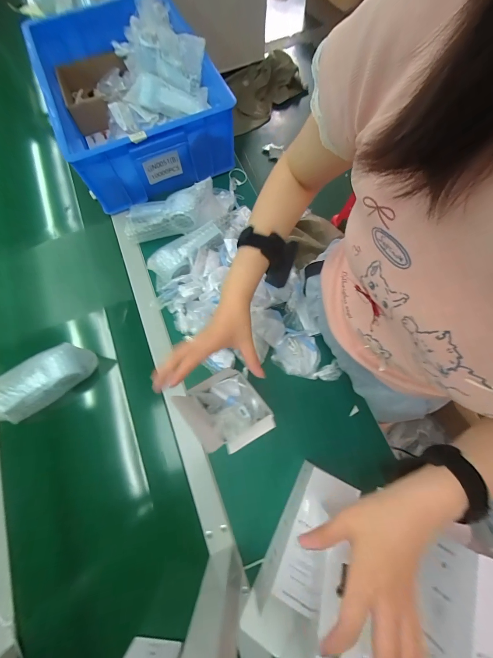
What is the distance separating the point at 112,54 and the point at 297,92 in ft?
5.346

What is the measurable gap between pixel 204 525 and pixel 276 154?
185.5 centimetres

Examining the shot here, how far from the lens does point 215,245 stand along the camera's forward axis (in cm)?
58.2

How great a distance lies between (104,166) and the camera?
0.519 metres

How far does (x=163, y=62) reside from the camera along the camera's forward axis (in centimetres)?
57.8

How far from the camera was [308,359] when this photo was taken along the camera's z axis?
0.541 m

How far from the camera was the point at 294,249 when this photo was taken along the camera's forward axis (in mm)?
424

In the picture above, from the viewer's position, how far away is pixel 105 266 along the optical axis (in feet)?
2.488

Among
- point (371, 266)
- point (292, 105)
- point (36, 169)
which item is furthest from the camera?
point (292, 105)

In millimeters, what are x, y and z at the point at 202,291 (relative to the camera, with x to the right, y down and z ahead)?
(-86, -76, 544)

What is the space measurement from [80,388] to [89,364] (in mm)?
60

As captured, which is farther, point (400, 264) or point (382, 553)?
point (382, 553)

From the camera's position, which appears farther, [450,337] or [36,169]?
[36,169]

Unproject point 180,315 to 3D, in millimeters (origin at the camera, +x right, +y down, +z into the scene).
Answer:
(-124, -29, 519)

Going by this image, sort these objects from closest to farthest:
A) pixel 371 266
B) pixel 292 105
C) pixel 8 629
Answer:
pixel 371 266
pixel 8 629
pixel 292 105

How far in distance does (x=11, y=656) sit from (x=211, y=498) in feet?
1.092

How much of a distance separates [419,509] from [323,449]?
23.8cm

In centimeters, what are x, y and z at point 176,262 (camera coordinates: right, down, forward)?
(-13.7, -13.3, 53.5)

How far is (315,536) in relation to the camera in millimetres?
290

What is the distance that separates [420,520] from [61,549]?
68.6 cm

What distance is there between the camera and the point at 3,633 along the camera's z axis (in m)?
0.439

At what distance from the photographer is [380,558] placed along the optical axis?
0.260 metres

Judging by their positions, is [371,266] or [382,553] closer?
[371,266]
